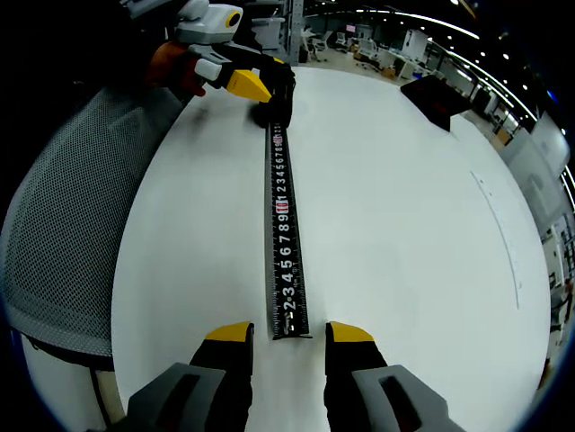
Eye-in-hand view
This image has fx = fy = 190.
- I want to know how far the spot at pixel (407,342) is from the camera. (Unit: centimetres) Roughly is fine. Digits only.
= 12
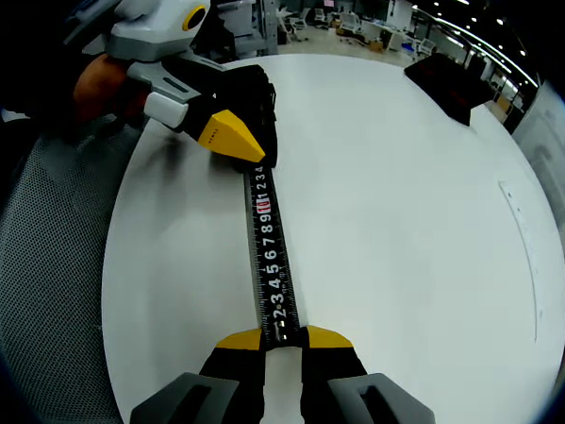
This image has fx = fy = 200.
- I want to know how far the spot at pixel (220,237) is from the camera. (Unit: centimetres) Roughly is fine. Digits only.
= 15
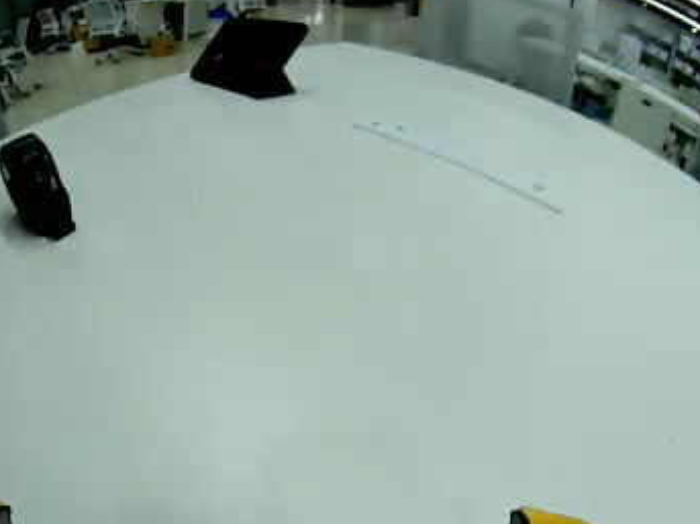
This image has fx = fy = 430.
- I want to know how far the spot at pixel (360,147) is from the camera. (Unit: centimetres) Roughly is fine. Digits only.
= 49
